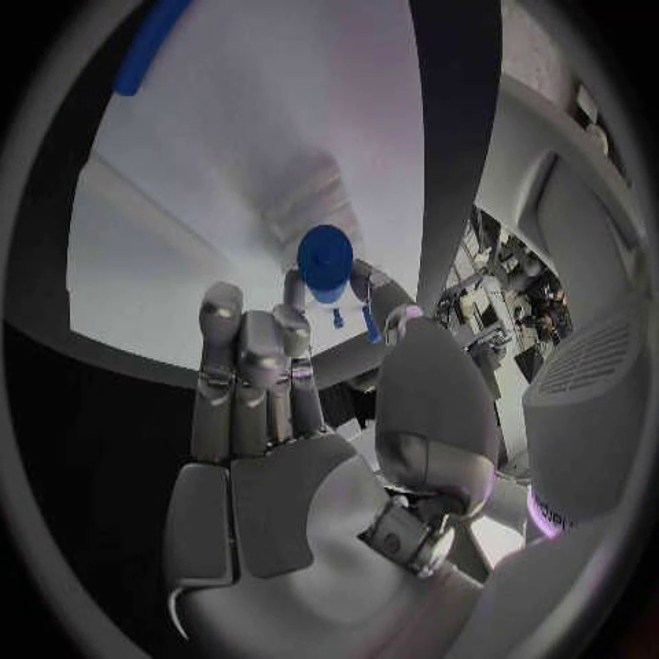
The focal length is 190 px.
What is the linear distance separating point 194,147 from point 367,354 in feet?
1.62

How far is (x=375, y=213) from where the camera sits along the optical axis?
0.460ft

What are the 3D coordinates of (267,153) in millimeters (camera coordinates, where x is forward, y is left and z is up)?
(85, 33, 81)

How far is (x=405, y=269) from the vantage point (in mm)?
219

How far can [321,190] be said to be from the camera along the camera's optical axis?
10.3cm

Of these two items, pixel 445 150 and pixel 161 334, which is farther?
pixel 161 334

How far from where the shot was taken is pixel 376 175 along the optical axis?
4.42 inches

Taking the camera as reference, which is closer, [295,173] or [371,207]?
[295,173]

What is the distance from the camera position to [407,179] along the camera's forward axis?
11.8 centimetres

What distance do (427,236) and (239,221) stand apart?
0.19 m

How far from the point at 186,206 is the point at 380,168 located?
13.4 cm

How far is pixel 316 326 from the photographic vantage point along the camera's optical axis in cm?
26.6

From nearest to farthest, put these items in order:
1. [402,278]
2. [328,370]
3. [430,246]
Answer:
[430,246] → [402,278] → [328,370]

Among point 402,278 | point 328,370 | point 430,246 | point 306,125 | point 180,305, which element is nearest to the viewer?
point 306,125

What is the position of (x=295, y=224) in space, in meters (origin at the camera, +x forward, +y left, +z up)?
(0.122, 0.020, 0.059)

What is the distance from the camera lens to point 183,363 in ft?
0.82

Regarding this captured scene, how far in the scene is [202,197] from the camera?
0.09 metres

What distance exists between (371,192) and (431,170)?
0.06 metres

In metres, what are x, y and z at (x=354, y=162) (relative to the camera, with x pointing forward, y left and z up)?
(0.103, -0.020, 0.088)

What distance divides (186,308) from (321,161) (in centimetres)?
17.0

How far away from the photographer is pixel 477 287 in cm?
106.4

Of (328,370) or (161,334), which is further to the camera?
(328,370)

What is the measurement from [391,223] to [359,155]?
67 millimetres
